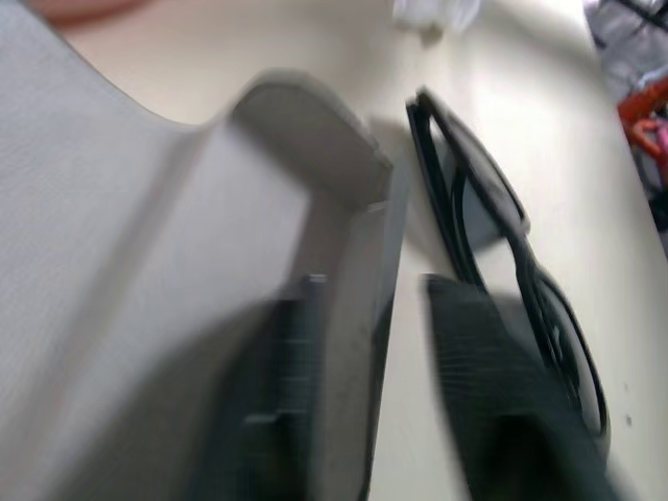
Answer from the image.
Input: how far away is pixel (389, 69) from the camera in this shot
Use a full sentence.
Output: In this image, the depth of pixel (389, 69) is roughly 19.6cm.
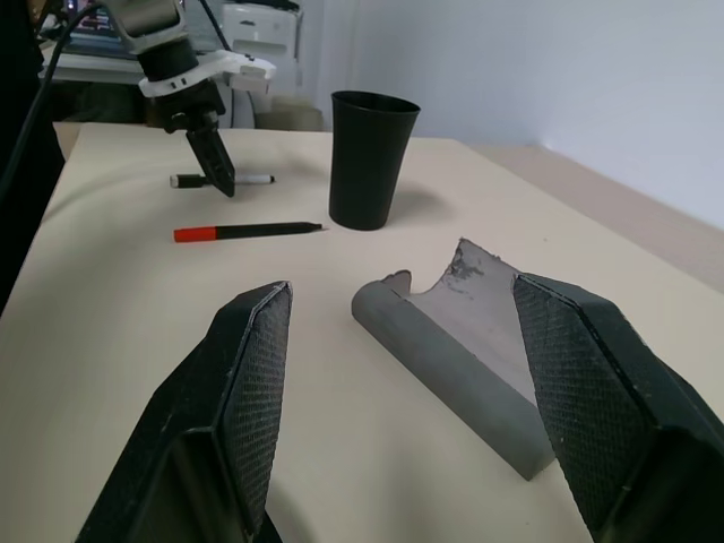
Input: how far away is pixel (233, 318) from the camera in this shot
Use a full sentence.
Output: In this image, the depth of pixel (233, 318) is roughly 7.6cm.
